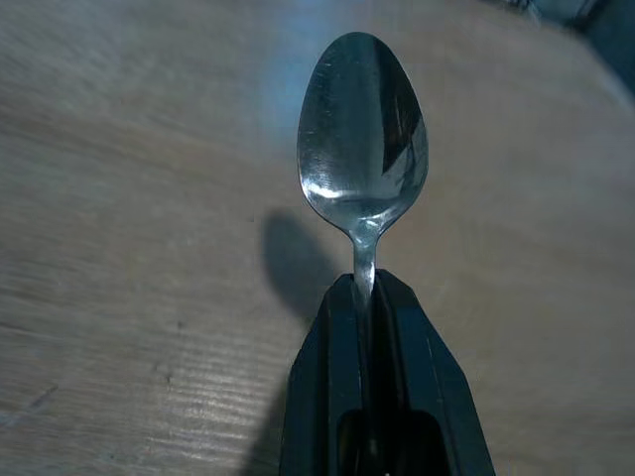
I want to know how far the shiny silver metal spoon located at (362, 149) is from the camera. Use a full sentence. In this image, the depth of the shiny silver metal spoon located at (362, 149) is roughly 11.6 centimeters.
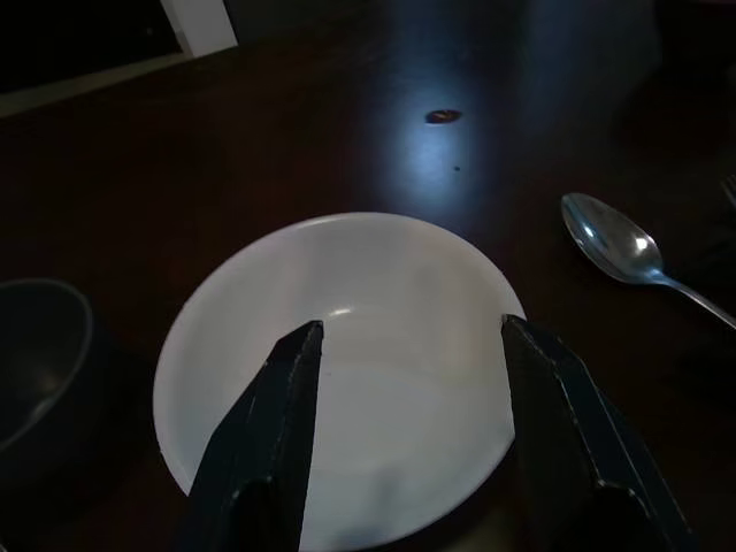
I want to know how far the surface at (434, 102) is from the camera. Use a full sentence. In this image, the depth of the surface at (434, 102) is roughly 40.9 centimeters.
